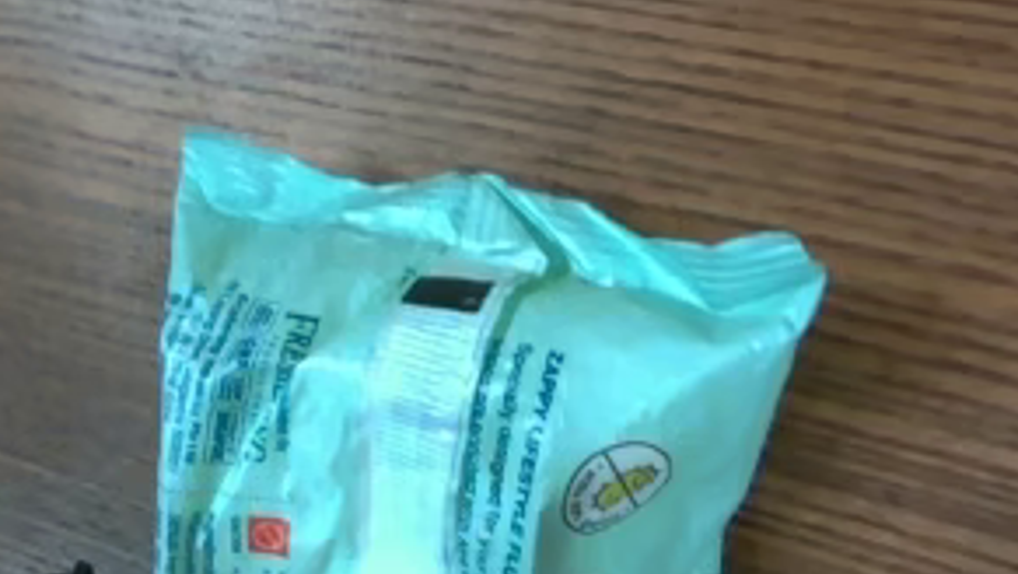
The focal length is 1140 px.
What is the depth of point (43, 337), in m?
0.185
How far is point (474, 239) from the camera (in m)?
0.132
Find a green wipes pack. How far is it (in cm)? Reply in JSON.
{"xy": [477, 372], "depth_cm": 12.0}
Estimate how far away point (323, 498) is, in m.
0.129
